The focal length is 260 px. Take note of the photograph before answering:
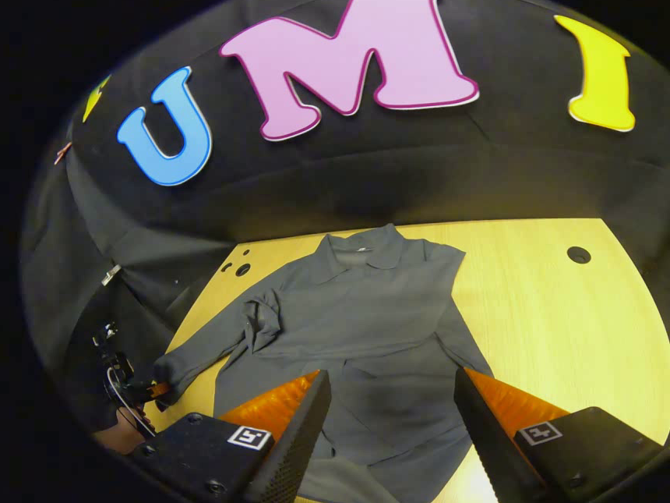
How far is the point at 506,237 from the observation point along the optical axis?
0.434 m

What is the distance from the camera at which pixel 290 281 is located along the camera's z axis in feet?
1.871

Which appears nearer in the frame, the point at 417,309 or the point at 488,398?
the point at 488,398

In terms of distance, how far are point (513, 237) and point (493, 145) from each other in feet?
0.759

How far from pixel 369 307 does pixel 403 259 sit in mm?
140

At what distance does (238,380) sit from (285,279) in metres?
0.284

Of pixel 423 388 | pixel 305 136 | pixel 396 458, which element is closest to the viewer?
pixel 396 458

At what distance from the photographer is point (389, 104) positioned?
12.14 inches

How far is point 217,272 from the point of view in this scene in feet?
2.564

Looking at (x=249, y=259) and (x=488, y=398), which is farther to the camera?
(x=249, y=259)

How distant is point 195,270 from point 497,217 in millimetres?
1002

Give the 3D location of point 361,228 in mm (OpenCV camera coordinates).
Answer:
(66, -64, 619)

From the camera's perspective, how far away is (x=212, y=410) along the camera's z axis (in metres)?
0.348

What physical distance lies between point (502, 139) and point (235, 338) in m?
0.648

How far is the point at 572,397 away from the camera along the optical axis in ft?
0.501

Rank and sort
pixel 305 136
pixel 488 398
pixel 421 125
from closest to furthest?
pixel 488 398 → pixel 421 125 → pixel 305 136

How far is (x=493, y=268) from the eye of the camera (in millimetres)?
389

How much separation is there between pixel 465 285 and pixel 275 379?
0.381m

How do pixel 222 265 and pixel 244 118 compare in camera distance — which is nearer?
pixel 244 118

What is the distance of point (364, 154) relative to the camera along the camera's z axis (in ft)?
1.330

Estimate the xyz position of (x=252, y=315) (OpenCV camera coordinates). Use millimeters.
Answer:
(-175, 143, 479)

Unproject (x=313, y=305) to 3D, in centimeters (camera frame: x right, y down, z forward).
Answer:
(-4.4, 11.8, 47.8)

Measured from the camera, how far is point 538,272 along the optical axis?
0.336 meters
